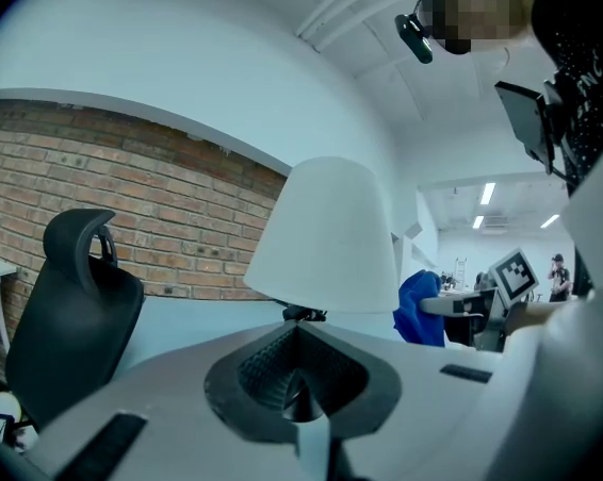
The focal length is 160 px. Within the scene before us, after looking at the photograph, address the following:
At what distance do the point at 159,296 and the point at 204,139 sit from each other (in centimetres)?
70.5

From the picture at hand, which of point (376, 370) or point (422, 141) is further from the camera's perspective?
point (422, 141)

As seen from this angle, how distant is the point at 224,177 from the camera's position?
670 millimetres

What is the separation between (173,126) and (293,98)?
0.677 m

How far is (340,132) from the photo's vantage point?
3.471ft

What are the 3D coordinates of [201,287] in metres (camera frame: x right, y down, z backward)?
(-0.423, 0.203, -0.603)

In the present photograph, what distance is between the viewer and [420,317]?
8.84 inches

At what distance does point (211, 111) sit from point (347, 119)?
3.652 feet

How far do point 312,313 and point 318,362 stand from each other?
0.456 ft

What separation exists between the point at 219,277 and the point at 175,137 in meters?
0.654

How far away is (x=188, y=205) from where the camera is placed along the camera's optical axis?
57.1 centimetres

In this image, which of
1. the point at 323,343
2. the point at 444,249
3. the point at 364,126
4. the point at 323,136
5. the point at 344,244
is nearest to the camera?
the point at 323,343

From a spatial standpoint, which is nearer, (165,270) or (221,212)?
(165,270)

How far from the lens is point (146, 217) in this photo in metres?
0.464

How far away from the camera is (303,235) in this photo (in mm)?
154

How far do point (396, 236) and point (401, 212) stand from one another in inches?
12.76

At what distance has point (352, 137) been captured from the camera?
1.169 meters

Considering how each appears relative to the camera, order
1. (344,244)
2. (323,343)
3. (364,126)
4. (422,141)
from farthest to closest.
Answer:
(422,141), (364,126), (344,244), (323,343)

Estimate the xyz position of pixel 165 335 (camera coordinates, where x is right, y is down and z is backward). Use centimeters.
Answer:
(-33.2, 23.6, -28.6)

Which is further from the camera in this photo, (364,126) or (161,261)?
(364,126)

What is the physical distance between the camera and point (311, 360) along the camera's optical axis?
0.086 meters

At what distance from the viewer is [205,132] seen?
52.2cm

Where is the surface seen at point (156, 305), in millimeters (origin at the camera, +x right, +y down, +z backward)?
(-499, 227, -413)
